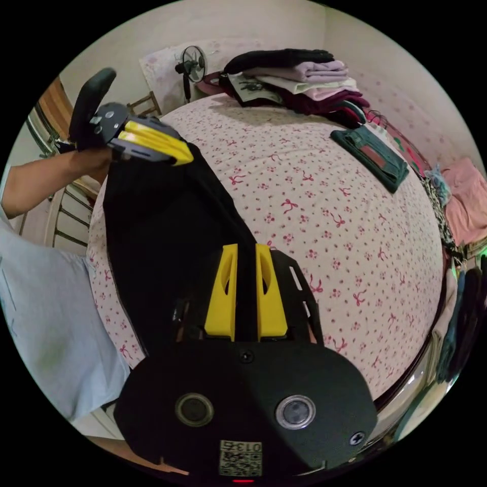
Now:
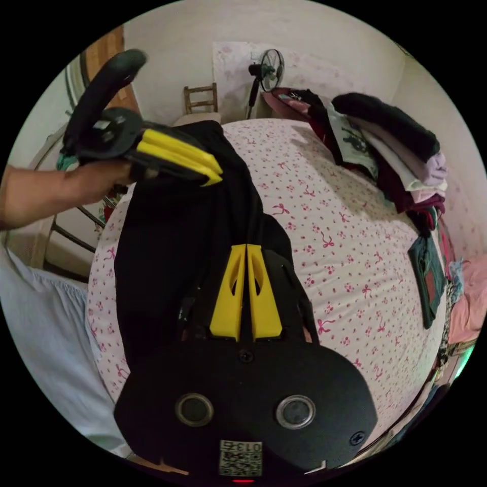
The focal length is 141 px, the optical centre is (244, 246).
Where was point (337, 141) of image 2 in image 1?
[237, 92]
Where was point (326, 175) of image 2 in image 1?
[234, 115]
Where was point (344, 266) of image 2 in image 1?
[247, 149]
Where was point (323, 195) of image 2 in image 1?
[229, 125]
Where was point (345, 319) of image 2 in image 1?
[256, 174]
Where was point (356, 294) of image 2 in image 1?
[263, 160]
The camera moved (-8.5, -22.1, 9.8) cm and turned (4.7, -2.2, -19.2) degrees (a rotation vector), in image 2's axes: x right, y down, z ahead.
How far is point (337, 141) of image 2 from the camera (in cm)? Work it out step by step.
In image 1: (237, 92)
Lens distortion: too large to triangulate
Depth by eye ≈ 27.2 cm
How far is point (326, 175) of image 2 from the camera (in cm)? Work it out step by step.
In image 1: (234, 115)
Lens distortion: too large to triangulate
Depth by eye ≈ 29.6 cm
